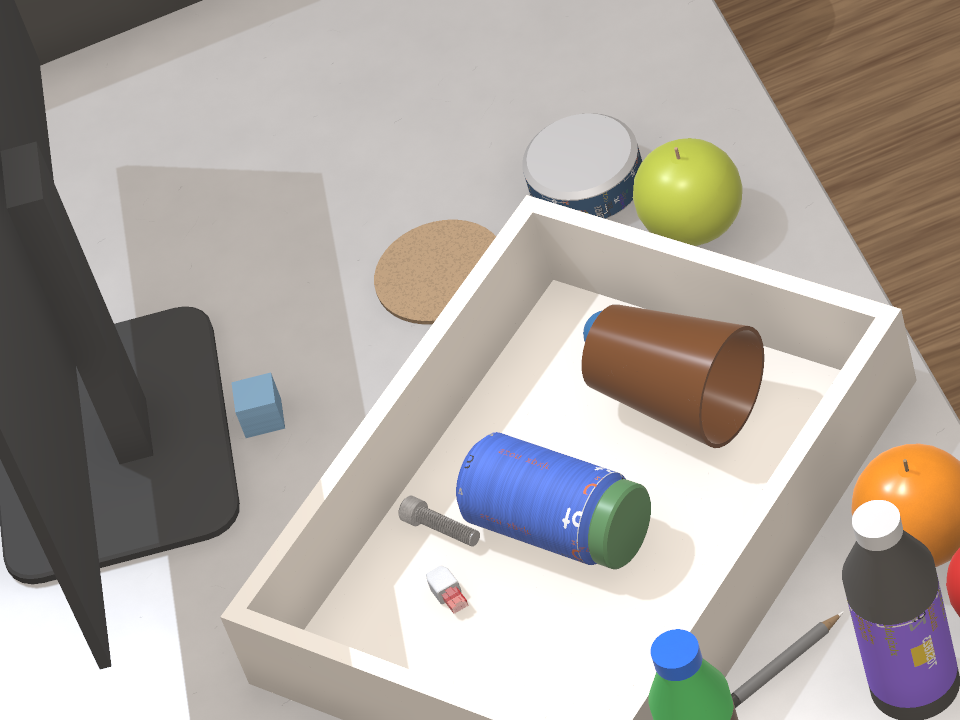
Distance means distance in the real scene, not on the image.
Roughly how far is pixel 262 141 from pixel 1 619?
1.504 ft

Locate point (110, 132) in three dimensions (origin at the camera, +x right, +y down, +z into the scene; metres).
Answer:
(-0.281, -0.173, 3.263)

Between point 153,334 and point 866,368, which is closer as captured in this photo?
point 866,368

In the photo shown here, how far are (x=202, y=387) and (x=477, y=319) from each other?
0.21 meters

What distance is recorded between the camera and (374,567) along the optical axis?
2.92 metres

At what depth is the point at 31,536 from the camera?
299.9 centimetres

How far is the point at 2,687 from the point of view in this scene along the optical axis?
9.609 ft

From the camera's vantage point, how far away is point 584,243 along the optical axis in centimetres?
300.2

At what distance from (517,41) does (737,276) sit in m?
0.38

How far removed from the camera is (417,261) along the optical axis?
3.10 m

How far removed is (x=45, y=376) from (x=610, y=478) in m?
0.38

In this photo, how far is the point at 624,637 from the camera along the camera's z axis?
283.7 cm

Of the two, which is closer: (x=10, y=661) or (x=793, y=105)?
(x=10, y=661)

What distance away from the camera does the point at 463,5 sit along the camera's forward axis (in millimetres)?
3270

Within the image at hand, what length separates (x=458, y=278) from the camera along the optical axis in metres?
3.08

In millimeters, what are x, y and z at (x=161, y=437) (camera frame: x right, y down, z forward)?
(-225, 55, 3034)

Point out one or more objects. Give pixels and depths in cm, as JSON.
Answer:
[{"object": "cup", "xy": [677, 369], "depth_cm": 287.8}, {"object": "can", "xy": [584, 164], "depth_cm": 308.3}]

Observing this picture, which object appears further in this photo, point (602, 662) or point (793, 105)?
point (793, 105)
